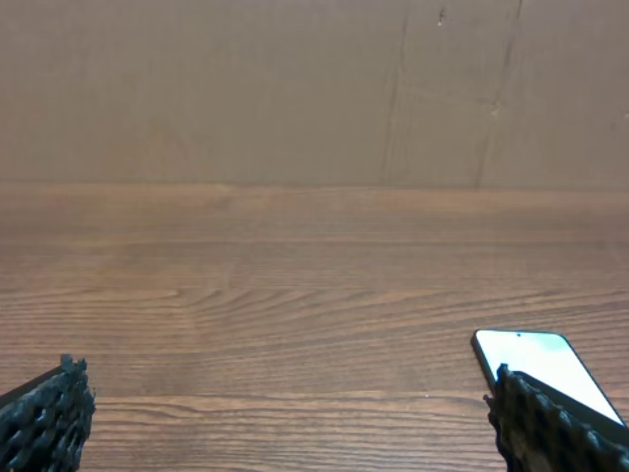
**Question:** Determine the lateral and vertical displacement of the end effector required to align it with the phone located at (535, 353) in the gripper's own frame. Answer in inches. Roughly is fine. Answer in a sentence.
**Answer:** In the gripper's frame, pointing the fingers straight at the phone located at (535, 353) calls for a shift of 7 inches right and 6 inches down.

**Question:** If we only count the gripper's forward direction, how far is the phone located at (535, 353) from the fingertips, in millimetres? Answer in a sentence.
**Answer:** The remaining forward travel before the fingers are even with the phone located at (535, 353) is 185 millimetres.

